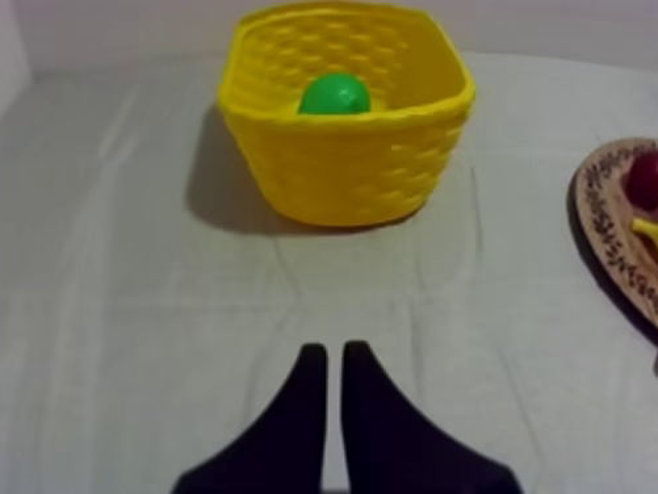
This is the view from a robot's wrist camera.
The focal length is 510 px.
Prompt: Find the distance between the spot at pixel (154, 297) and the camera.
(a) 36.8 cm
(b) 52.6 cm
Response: (a) 36.8 cm

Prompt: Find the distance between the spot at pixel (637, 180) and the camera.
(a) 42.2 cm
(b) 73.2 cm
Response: (a) 42.2 cm

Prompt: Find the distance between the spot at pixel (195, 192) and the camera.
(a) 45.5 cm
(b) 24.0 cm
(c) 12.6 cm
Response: (a) 45.5 cm

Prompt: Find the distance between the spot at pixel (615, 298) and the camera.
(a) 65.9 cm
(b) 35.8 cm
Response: (b) 35.8 cm

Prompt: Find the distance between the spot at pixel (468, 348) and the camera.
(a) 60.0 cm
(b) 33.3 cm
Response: (b) 33.3 cm

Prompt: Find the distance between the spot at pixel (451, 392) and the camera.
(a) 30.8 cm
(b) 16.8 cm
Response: (a) 30.8 cm

